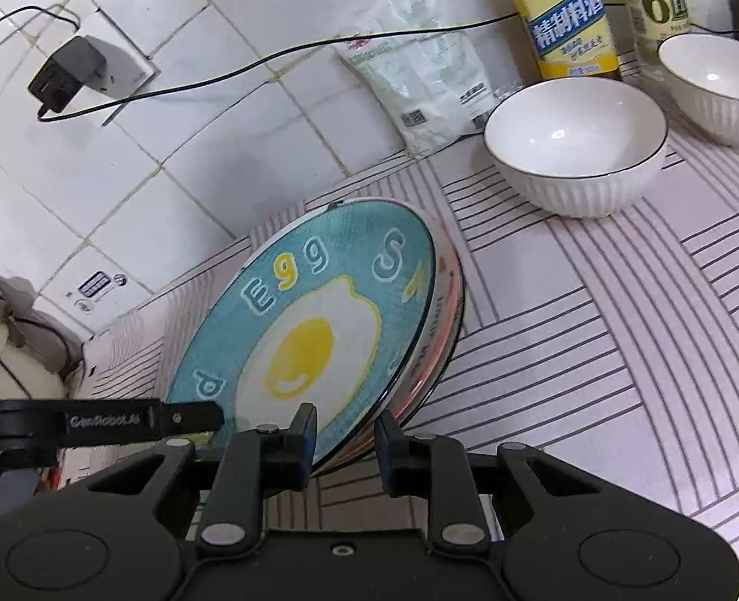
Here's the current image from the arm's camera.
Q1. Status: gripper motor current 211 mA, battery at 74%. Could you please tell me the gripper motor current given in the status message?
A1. 211 mA

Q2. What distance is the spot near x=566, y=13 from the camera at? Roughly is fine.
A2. Roughly 23 centimeters.

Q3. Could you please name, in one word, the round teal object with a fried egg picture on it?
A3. Plate

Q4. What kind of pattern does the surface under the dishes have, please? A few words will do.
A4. Dark lines on a pale background.

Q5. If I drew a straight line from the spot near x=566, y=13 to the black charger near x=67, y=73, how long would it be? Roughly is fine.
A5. roughly 38 centimeters

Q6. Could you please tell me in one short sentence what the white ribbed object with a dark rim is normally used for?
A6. It is normally used for holding food such as soup or rice.

